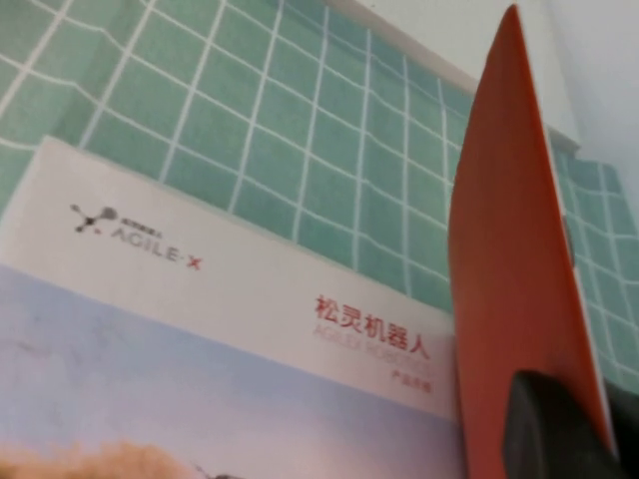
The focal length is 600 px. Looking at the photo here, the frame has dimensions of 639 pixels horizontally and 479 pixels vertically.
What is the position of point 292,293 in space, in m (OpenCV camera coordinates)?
(-0.009, 0.021, 0.269)

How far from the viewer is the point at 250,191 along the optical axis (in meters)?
0.30

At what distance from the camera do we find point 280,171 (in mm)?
326

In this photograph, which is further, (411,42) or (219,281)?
(411,42)

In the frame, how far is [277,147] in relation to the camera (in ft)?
1.10

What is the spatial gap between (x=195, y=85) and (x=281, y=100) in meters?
0.06

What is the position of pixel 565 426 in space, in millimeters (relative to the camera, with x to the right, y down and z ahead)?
(38, 27, 90)

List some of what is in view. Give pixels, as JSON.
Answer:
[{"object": "thin red-covered book", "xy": [514, 250]}]

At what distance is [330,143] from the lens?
0.36m

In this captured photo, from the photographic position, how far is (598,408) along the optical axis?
9.4 cm

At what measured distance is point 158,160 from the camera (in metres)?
0.28

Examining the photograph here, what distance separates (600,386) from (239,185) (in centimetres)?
22.5

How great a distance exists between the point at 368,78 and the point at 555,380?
344 millimetres

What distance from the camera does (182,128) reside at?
30.2cm

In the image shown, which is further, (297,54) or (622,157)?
(622,157)

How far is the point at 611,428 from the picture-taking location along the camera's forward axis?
91 millimetres

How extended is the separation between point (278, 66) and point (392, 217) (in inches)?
4.62
